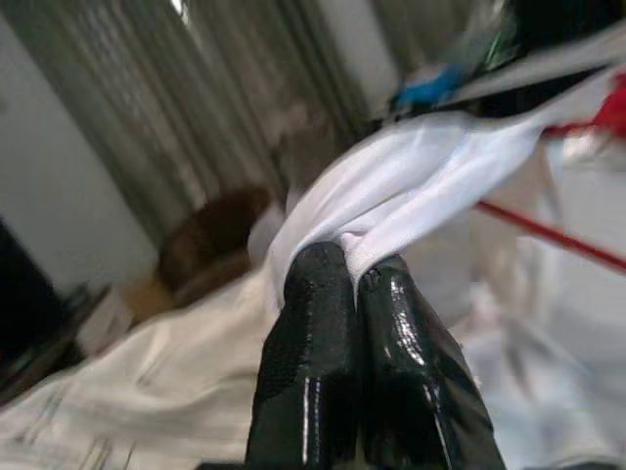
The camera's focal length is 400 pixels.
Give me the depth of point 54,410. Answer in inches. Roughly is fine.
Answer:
10 in
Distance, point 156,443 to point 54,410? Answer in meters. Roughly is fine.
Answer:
0.06 m
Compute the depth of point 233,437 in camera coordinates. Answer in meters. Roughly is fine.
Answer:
0.27 m
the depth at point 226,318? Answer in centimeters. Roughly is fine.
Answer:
36 cm
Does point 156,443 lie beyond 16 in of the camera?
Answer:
No
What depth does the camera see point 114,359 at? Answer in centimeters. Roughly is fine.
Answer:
29 cm
